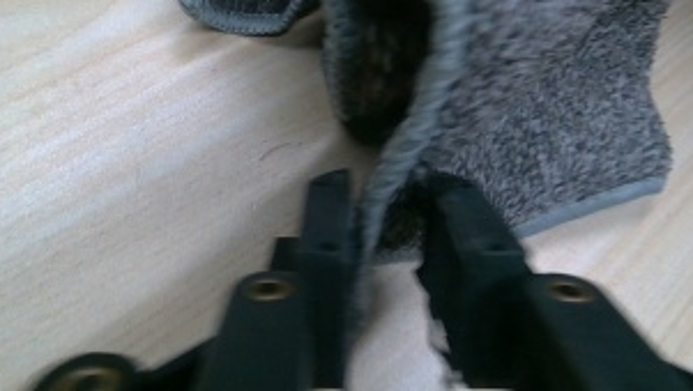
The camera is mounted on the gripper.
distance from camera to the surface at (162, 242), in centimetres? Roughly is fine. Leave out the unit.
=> 11
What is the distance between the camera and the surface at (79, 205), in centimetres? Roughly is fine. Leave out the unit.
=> 11
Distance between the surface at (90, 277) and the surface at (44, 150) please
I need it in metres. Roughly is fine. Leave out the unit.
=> 0.03
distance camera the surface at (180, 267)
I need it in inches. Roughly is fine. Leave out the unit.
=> 4
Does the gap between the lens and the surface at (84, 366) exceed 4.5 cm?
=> yes
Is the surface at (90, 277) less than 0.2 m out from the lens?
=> yes
